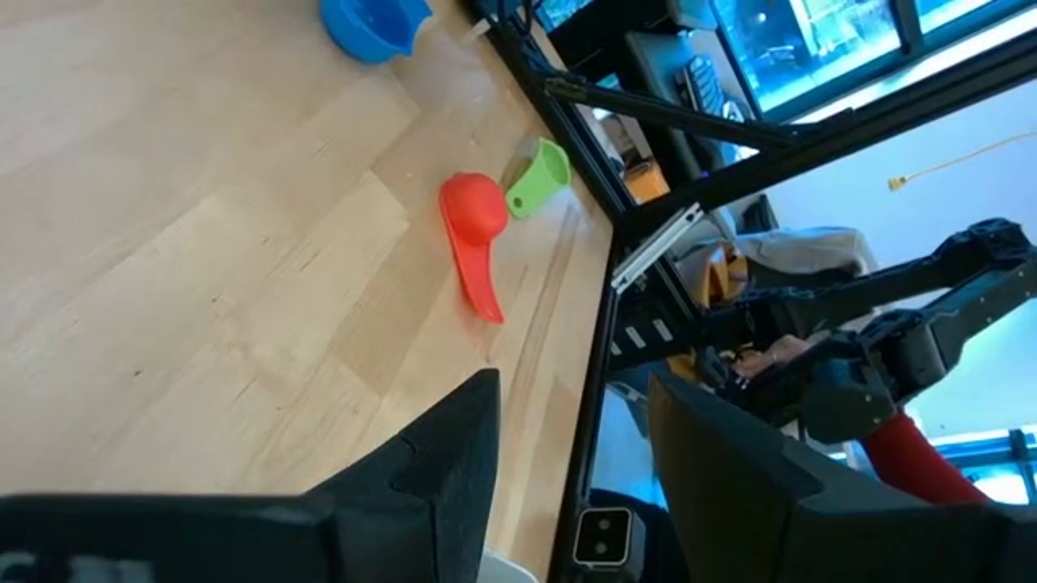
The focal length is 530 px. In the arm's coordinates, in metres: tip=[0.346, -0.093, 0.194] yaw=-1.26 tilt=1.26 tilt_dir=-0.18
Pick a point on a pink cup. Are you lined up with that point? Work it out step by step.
Pink cup: pixel (473, 219)
Where the gripper would land, going straight down: (117, 526)
Offset right in the picture: about 0.137 m
Offset up in the picture: about 0.256 m
Picture right, in the arm's axes = (cos(yaw), sin(yaw)) = (cos(-1.26), sin(-1.26)) = (0.306, -0.952)
Picture up, in the arm's axes = (-sin(yaw), cos(yaw)) = (0.952, 0.306)
Move = offset right * picture right + offset up * picture up = 0.137 * (0.306, -0.952) + 0.256 * (0.952, 0.306) = (0.286, -0.052) m
Goal = tip + move = (0.346, -0.093) + (0.286, -0.052) = (0.632, -0.145) m
Length of the move = sqrt(0.286^2 + (-0.052)^2) = 0.291 m
Lined up (within 0.02 m)? 0.291 >= 0.02, so no
